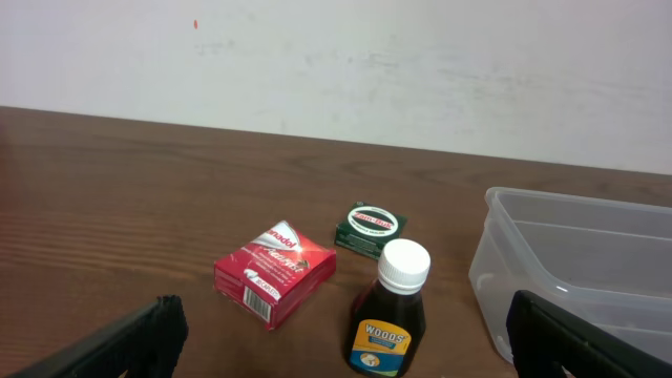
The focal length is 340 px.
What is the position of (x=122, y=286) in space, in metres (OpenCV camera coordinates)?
(-0.191, 0.085, 0.297)

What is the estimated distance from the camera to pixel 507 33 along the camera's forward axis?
526mm

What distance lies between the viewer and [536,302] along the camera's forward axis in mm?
84

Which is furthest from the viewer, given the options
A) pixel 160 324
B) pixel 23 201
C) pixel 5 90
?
pixel 5 90

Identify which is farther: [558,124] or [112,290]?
[558,124]

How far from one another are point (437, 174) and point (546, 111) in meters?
0.233

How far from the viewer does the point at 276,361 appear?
0.256m

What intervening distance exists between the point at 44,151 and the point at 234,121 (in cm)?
27.2

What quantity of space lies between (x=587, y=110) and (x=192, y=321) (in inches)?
26.86

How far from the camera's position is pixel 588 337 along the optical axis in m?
0.067

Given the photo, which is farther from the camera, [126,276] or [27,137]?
[27,137]

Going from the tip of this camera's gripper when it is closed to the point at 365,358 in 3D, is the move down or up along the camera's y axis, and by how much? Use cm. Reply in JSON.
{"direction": "down", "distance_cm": 8.8}

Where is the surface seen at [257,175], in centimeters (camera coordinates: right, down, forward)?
(-11.6, -2.0, 48.8)

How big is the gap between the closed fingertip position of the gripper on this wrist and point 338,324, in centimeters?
21.1

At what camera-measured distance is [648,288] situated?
375 mm

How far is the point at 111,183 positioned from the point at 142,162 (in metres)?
0.061

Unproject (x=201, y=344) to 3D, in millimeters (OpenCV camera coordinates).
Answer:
(-106, 119, 260)

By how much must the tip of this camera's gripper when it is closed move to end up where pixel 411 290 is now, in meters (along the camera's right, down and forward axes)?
(0.044, 0.027, 0.110)

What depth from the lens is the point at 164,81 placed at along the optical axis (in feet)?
1.857

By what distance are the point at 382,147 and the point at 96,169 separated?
1.453 feet

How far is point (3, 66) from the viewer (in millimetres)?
555

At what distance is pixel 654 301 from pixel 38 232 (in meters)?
0.516

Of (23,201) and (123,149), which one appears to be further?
(123,149)

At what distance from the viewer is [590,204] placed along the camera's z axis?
32.1 cm

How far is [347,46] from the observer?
21.11 inches

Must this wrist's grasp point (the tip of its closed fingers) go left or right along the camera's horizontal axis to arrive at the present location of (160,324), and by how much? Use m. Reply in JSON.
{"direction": "left", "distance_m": 0.043}

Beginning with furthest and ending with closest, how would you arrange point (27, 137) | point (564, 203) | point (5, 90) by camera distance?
point (5, 90), point (27, 137), point (564, 203)
